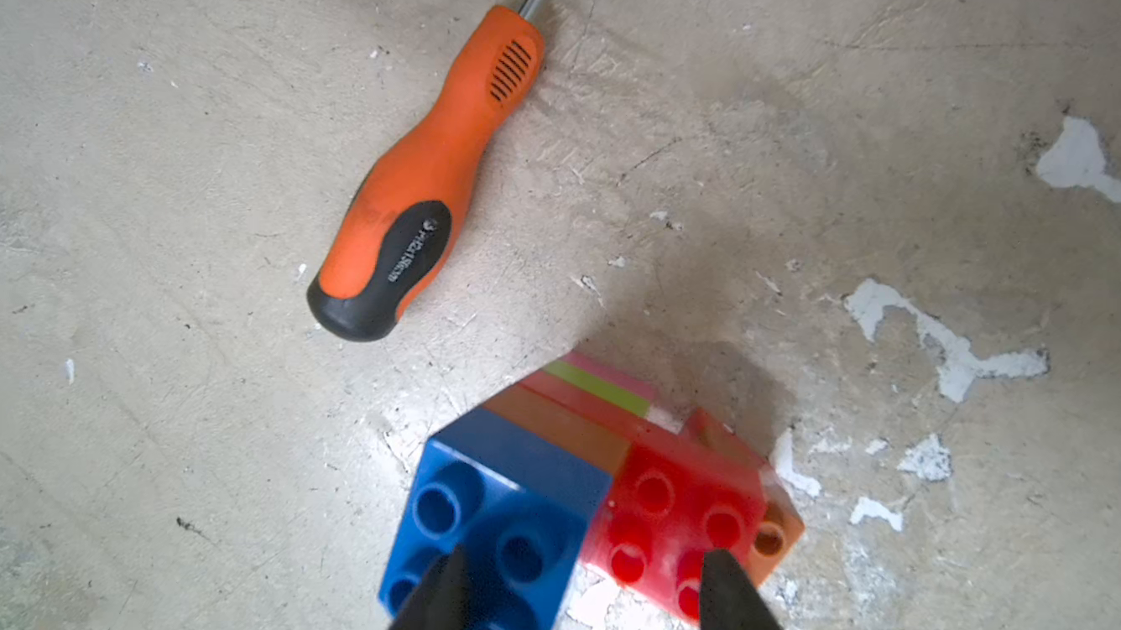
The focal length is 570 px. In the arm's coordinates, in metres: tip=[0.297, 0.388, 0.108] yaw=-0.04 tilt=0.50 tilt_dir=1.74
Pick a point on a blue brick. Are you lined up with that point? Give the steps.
Blue brick: pixel (501, 518)
Going straight down, the gripper lands at: (583, 585)
Error right in the picture ≈ -0.014 m
Error up in the picture ≈ 0.010 m
Picture right, in the arm's axes = (cos(yaw), sin(yaw)) = (cos(-0.04), sin(-0.04)) = (0.999, -0.040)
Picture up, in the arm's axes = (-sin(yaw), cos(yaw)) = (0.040, 0.999)
Move = error right · picture right + error up · picture up = -0.014 · (0.999, -0.040) + 0.010 · (0.040, 0.999) = (-0.014, 0.011) m
New position = tip + move = (0.297, 0.388) + (-0.014, 0.011) = (0.283, 0.399) m
Length of the move = √((-0.014)² + 0.011²) = 0.018 m
Lined up (within 0.02 m)? 0.018 < 0.02, so yes
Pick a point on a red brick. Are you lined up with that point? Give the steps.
Red brick: pixel (677, 518)
Going straight down, the gripper lands at: (583, 585)
Error right in the picture ≈ 0.017 m
Error up in the picture ≈ -0.002 m
Picture right, in the arm's axes = (cos(yaw), sin(yaw)) = (cos(-0.04), sin(-0.04)) = (0.999, -0.040)
Picture up, in the arm's axes = (-sin(yaw), cos(yaw)) = (0.040, 0.999)
Move = error right · picture right + error up · picture up = 0.017 · (0.999, -0.040) + (-0.002) · (0.040, 0.999) = (0.017, -0.003) m
New position = tip + move = (0.297, 0.388) + (0.017, -0.003) = (0.314, 0.385) m
Length of the move = √(0.017² + (-0.003)²) = 0.017 m
Lined up (within 0.02 m)? 0.017 < 0.02, so yes
